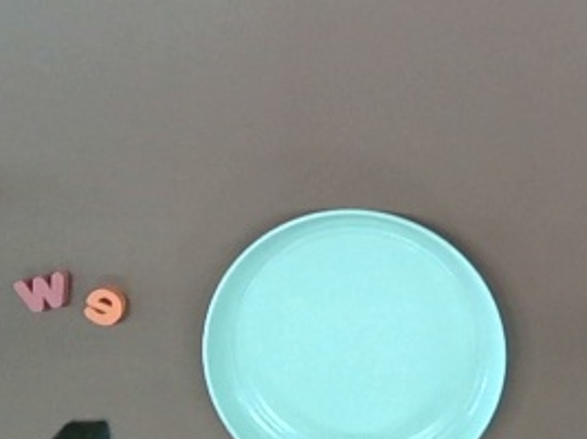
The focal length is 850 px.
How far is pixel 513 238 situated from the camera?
549 millimetres

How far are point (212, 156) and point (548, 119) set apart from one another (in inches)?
8.74

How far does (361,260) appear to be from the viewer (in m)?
0.566

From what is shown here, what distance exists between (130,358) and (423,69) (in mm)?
285

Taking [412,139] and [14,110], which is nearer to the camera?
[412,139]

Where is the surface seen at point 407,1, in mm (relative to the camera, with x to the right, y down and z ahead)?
(72, -139, 527)

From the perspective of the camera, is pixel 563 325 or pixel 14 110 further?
pixel 14 110

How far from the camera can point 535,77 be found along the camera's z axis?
0.523 m

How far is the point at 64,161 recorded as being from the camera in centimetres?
59.8

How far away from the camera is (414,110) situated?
54.3 centimetres

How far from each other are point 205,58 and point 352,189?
0.423ft

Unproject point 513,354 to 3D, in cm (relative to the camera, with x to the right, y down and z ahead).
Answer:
(14.8, 9.1, 56.8)

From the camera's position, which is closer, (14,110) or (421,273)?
(421,273)

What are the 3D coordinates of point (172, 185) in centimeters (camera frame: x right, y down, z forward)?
(-7.8, -2.4, 58.7)

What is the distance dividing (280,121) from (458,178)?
12.2 centimetres

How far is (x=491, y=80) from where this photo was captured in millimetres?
528

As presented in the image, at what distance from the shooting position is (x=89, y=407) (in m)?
0.638

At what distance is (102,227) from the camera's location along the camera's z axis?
60.4cm

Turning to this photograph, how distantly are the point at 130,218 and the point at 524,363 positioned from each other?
28.2cm

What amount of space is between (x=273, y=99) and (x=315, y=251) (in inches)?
4.07

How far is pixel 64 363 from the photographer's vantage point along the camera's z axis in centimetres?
63.3
